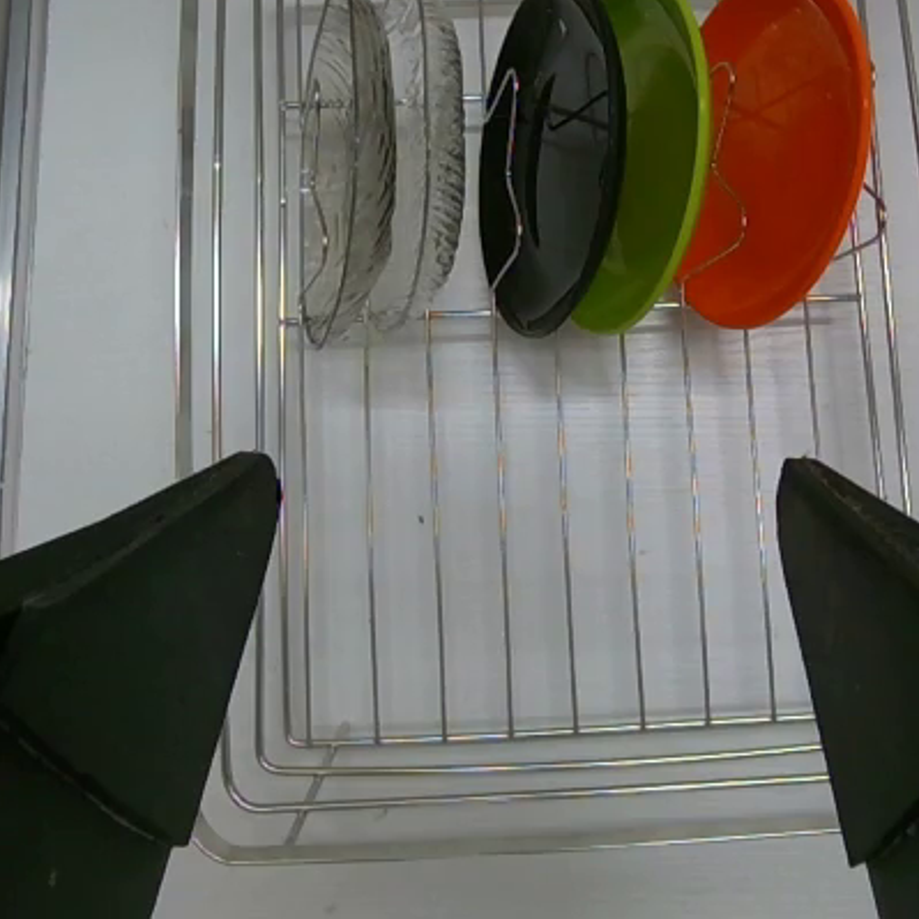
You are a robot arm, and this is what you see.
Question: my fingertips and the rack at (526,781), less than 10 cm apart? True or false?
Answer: False

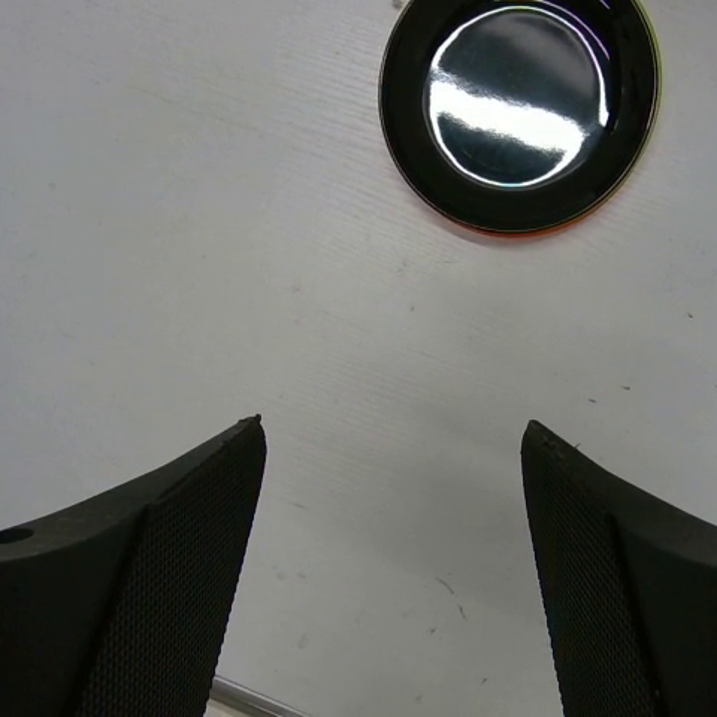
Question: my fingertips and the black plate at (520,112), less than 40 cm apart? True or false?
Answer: True

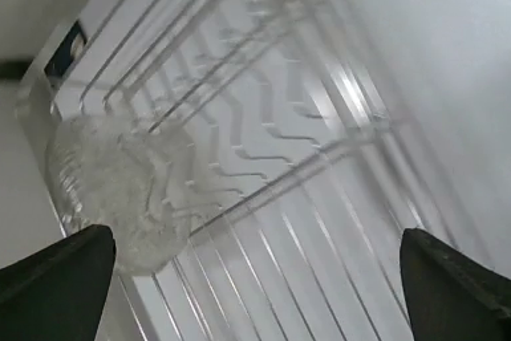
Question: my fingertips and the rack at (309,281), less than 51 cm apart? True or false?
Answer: True

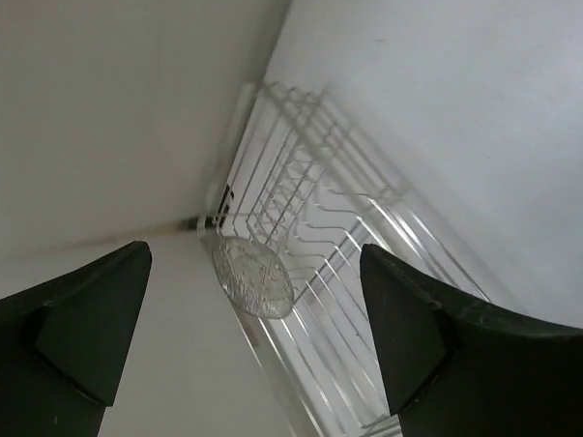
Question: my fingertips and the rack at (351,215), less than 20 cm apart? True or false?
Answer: False

